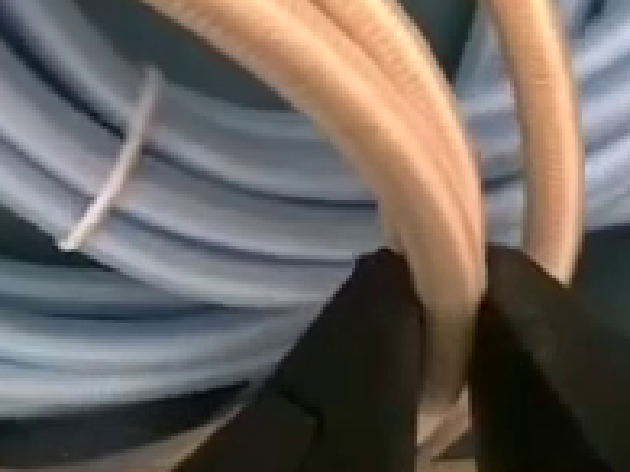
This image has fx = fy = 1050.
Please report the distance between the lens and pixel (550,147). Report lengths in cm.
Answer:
10.9 cm
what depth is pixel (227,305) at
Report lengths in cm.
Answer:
13.6 cm
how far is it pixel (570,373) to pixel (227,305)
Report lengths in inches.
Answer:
2.6 in
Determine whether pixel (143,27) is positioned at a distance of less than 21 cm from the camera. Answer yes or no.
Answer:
yes
